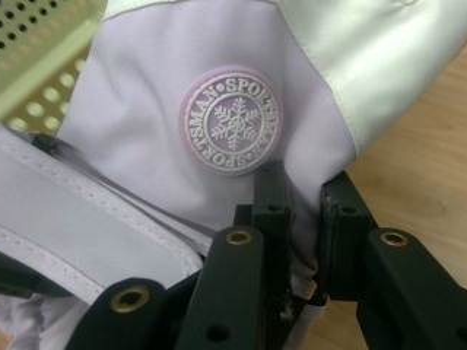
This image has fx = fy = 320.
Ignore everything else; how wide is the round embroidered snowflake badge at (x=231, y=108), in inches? 1.1 in
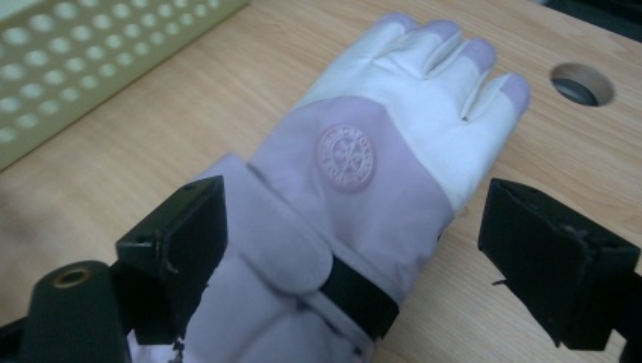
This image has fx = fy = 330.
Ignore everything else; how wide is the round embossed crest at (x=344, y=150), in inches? 1.1 in
